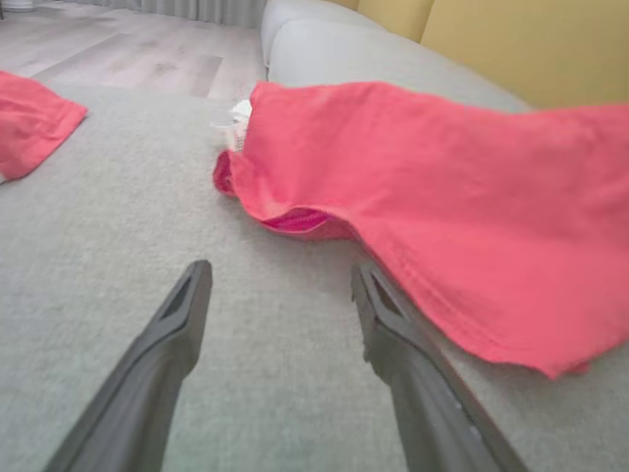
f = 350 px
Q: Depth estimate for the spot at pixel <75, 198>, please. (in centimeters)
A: 19.6 cm.
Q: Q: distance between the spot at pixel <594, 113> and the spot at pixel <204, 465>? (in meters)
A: It comes to 0.333 m.
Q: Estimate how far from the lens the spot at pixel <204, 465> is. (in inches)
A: It's roughly 4.6 in from the lens.
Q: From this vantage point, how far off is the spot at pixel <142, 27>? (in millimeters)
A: Looks like 2486 mm.
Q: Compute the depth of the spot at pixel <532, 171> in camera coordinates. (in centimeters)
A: Maybe 25.3 cm.
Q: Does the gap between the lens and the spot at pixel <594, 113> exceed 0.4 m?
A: no
